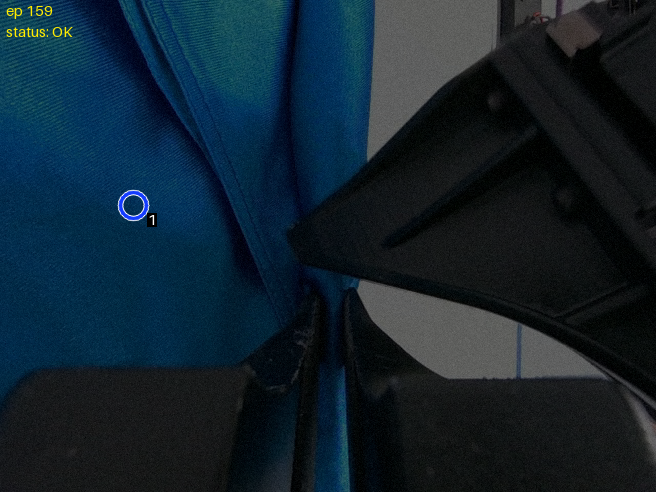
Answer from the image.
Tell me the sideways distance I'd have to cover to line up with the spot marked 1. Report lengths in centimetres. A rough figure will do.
That's 6 cm to the left.
